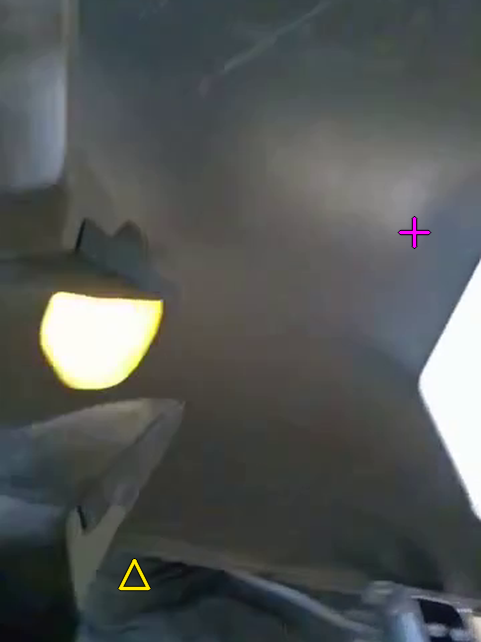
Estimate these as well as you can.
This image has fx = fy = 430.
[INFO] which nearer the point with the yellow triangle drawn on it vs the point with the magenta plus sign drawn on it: point with the magenta plus sign drawn on it
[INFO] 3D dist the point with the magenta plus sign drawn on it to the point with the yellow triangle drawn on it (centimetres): 31
